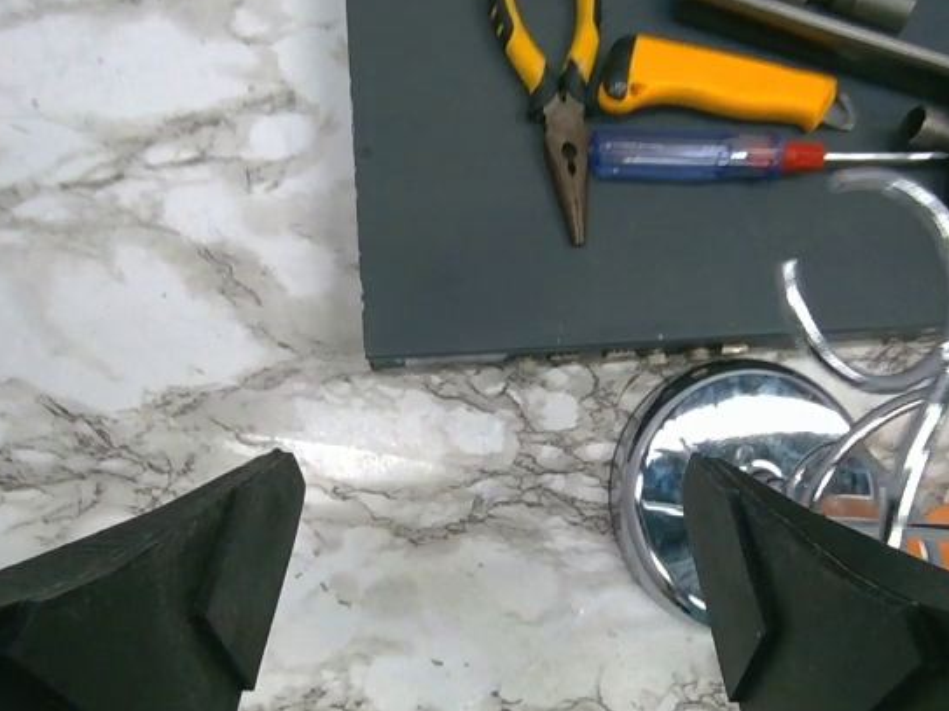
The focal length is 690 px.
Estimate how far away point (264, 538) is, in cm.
12.9
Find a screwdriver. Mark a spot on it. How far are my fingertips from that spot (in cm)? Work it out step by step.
Where the fingertips would meet: at (490, 471), depth ≈ 14.9 cm
Screwdriver: at (658, 156), depth ≈ 33.1 cm
Forward = object depth - fingertip depth = 33.1 - 14.9 = 18.2 cm
Right of the fingertips ≈ 7.3 cm
Down from the fingertips ≈ -12.9 cm
Straight-line distance = √(forward² + right² + down²) = √(18.2² + 7.3² + (-12.9)²) = 23.5 cm
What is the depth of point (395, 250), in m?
0.319
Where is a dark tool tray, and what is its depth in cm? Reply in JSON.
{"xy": [471, 269], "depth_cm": 32.3}
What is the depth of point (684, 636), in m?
0.359
